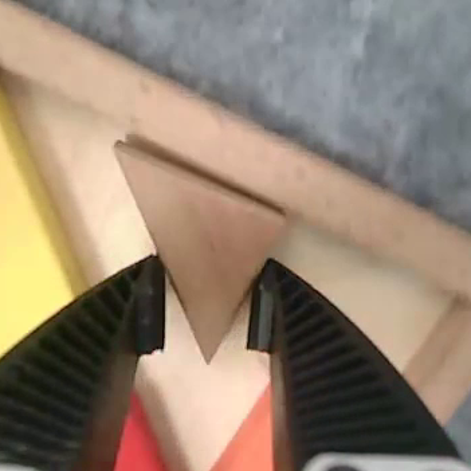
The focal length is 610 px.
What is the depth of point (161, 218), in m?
0.115
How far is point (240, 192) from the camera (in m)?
0.115
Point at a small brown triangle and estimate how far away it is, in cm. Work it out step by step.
Pixel: (200, 230)
Edges: (160, 254), (269, 206)
Apparent span = sqrt((269 - 160)^2 + (254 - 206)^2) = 119 px
Physical span ≈ 2.3 cm
Distance = focal length * physical span / apparent span = 610 * 2.3 / 119 = 11.8 cm
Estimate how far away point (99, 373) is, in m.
0.093
